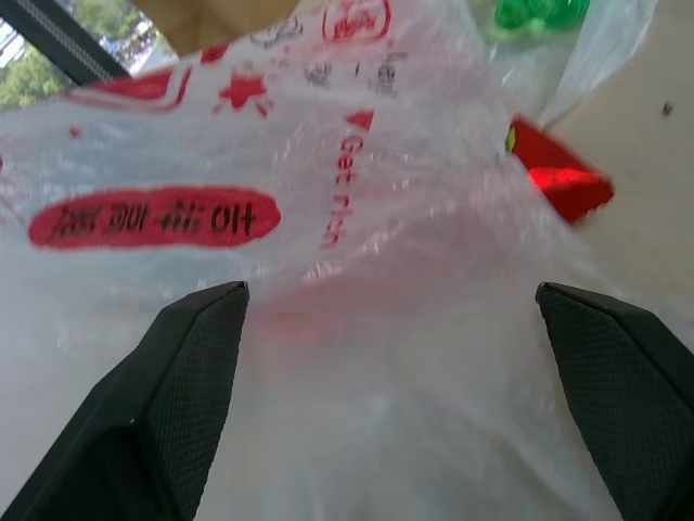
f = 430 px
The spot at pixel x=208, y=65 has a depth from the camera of 17.9 centimetres.
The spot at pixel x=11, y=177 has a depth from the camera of 14.7 centimetres.
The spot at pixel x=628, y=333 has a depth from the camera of 7.0 centimetres.
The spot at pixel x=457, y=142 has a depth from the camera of 14.4 centimetres.
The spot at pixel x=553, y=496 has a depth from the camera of 8.6 centimetres.
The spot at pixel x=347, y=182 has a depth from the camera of 13.9 centimetres.
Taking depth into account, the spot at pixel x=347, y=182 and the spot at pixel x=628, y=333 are 9.1 centimetres apart.
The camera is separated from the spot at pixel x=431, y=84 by 16.7 centimetres.
